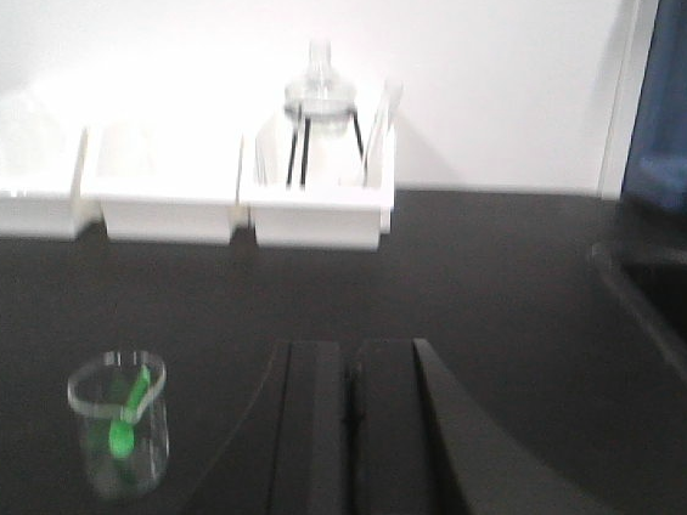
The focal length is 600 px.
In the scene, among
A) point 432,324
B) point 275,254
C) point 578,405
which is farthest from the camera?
point 275,254

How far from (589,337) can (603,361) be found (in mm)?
33

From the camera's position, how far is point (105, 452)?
0.328m

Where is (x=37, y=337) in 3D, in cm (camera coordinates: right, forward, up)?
(-23.3, 46.9, -6.0)

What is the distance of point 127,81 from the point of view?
0.771 meters

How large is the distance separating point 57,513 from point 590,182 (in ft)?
2.347

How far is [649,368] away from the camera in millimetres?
446

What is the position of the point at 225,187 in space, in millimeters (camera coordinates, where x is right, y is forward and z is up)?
(-116, 592, 69)

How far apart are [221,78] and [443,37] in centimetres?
28.5

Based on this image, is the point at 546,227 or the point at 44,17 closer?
the point at 546,227

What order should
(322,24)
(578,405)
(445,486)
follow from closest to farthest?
1. (445,486)
2. (578,405)
3. (322,24)

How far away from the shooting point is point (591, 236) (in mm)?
664

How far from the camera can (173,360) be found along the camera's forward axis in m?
0.445

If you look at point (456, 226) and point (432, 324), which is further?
point (456, 226)

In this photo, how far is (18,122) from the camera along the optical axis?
71.5 centimetres

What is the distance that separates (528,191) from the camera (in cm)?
79.9

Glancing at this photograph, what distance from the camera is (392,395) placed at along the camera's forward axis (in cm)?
10.0

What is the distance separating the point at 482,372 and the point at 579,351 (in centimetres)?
8.5

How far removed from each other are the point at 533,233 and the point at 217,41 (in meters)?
0.450

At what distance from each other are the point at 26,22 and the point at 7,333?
0.466 m

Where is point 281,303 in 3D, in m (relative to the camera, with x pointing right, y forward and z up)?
(-0.053, 0.520, -0.039)

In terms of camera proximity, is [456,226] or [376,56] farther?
[376,56]

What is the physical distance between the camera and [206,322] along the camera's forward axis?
0.491 meters
